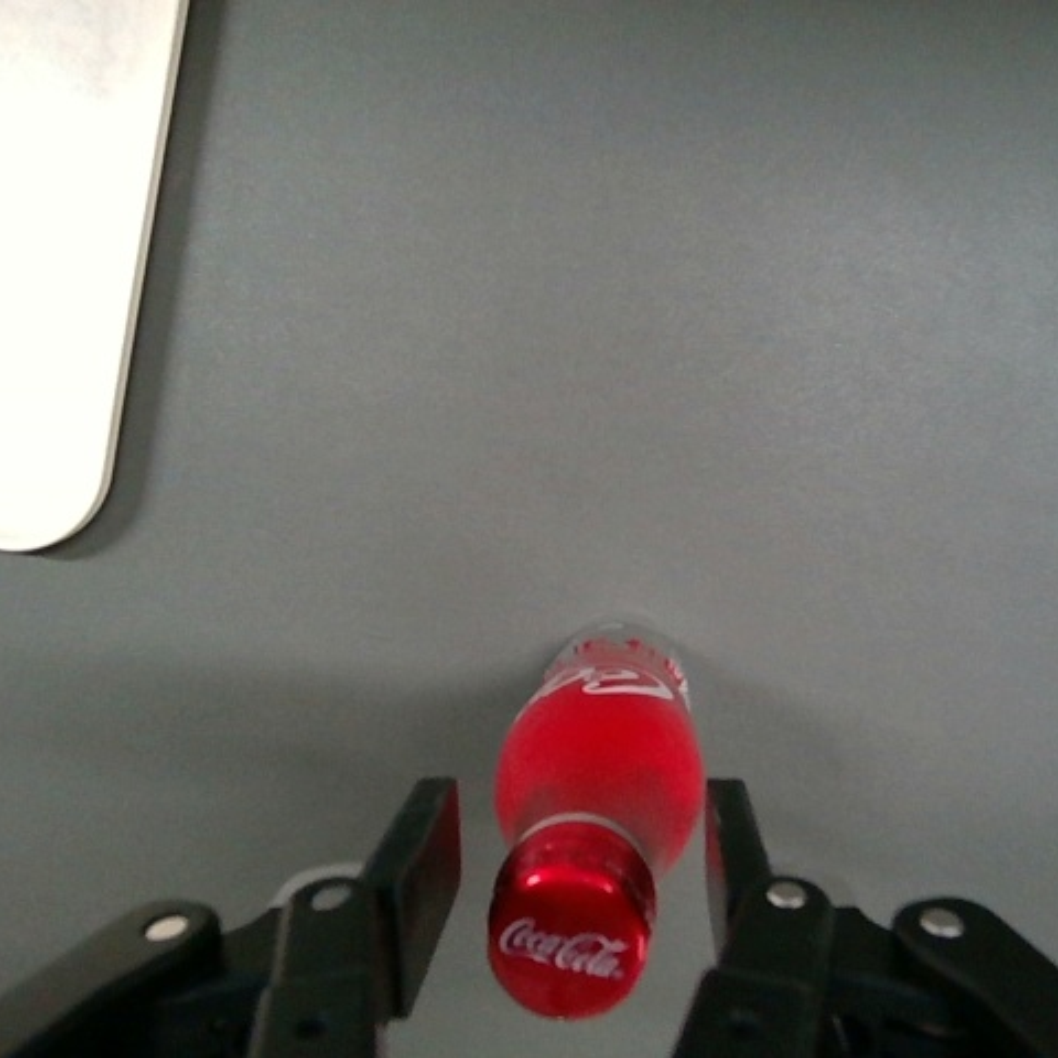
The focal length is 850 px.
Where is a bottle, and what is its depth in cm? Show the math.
Pixel: (600, 781)
Edge pixels: (497, 786), (679, 853)
Size in the image = sqrt((679 - 497)^2 + (853 - 786)^2) = 194 px
Real size: about 4.2 cm
Distance = focal length * real size / size in the image = 850 * 4.2 / 194 = 18.4 cm
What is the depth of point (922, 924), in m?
0.10
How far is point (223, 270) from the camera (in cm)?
31.7
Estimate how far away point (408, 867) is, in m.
0.12
